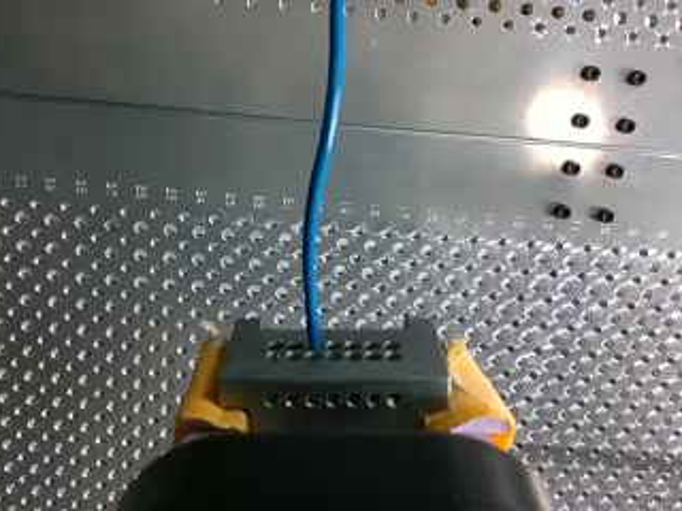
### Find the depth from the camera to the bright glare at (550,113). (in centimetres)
42.8cm

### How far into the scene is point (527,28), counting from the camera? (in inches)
16.3in

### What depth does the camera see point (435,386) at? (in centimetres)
11.5cm

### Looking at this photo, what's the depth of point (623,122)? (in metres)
0.428m

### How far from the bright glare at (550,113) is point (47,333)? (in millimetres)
381mm

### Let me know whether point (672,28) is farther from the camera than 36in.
No

